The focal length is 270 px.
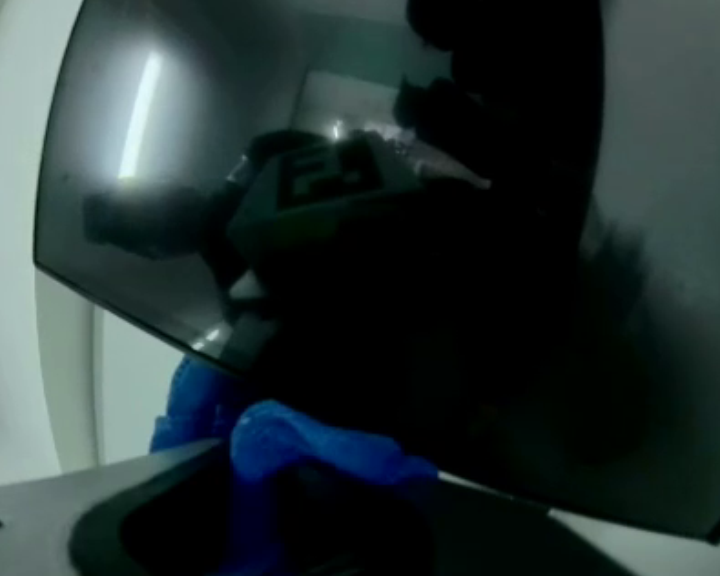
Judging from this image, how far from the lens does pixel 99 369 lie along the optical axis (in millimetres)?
537

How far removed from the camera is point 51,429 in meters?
0.420

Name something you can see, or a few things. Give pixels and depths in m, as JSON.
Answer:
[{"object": "cloth", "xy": [321, 454], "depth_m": 0.063}]

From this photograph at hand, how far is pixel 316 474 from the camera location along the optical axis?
59 mm

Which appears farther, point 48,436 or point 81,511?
point 48,436

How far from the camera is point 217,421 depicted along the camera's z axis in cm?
8.0

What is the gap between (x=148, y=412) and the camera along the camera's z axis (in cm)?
53.9

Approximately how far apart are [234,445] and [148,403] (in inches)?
28.89

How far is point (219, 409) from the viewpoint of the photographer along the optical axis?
82 millimetres

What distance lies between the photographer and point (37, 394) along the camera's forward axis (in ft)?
1.309

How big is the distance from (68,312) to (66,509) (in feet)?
2.637

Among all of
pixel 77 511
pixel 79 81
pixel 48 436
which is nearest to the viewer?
pixel 77 511

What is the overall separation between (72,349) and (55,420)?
0.259 metres

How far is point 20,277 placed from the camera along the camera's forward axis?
34.0cm

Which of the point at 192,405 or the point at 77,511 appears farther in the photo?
the point at 192,405

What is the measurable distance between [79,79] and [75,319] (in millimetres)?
805

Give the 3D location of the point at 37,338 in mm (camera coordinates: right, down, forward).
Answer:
(-766, 115, 362)

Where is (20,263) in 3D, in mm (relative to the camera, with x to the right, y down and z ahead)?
(-785, -82, 334)
